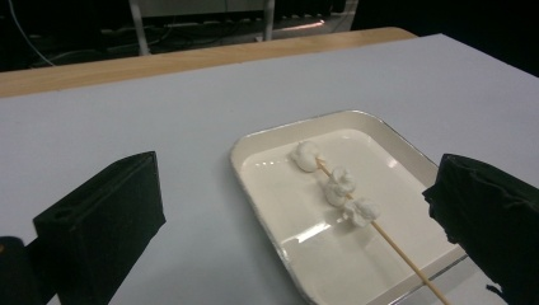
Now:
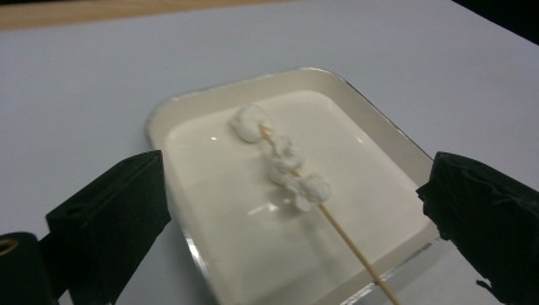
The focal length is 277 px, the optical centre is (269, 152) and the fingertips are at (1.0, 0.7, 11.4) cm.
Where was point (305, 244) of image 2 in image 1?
[361, 254]
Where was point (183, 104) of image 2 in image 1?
[253, 140]
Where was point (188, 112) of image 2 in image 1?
[257, 147]
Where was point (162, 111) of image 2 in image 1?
[238, 146]
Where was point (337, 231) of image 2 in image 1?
[389, 243]
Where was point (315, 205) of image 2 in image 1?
[369, 221]
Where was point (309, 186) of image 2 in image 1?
[364, 206]
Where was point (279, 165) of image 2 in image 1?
[337, 190]
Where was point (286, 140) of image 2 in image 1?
[342, 169]
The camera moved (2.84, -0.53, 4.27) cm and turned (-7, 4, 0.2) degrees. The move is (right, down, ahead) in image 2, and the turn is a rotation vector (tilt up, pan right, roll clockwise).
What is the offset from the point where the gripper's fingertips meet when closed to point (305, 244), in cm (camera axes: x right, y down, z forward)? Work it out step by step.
Same point in image 1: (361, 254)
Lens distortion: small
Without the rotation = (361, 254) rotated by (7, -4, -0.2) degrees = (337, 215)
Shift in x = 337 - 305 = 32 px
Pixels from centre = 337 - 269 = 68 px
Depth = (focal length * move right - pixels from centre * move ahead) / shift = (277 * 2.84 - 68 * 4.27) / 32 = (786.68 - 290.36) / 32 = 496.32 / 32 = 15.5 cm
Right of the camera = (x - centre x) * depth / focal length = (305 - 269) * 15.5 / 277 = 2.0 cm
Down from the camera = (y - centre y) * depth / focal length = (244 - 152) * 15.5 / 277 = 5.1 cm
From the fingertips = (right, down, depth) - fingertips = (2.0, 5.1, 15.5) - (1.0, 0.7, 11.4) = (1.0, 4.4, 4.1) cm
Would the fingertips close on that exact spot? no
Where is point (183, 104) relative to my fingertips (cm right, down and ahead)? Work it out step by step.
Same point in image 1: (253, 140)
Lens distortion: small
Without the rotation = (253, 140) rotated by (7, -4, -0.2) degrees = (233, 106)
Shift in x = 233 - 183 = 50 px
Pixels from centre = 233 - 269 = -36 px
Depth = (focal length * move right - pixels from centre * move ahead) / shift = (277 * 2.84 - (-36) * 4.27) / 50 = (786.68 - (-153.72)) / 50 = 940.4 / 50 = 18.8 cm
Right of the camera = (x - centre x) * depth / focal length = (183 - 269) * 18.8 / 277 = -5.8 cm
Down from the camera = (y - centre y) * depth / focal length = (104 - 152) * 18.8 / 277 = -3.3 cm
From the fingertips = (right, down, depth) - fingertips = (-5.8, -3.3, 18.8) - (1.0, 0.7, 11.4) = (-6.8, -4.0, 7.4) cm
Would the fingertips close on that exact spot? no
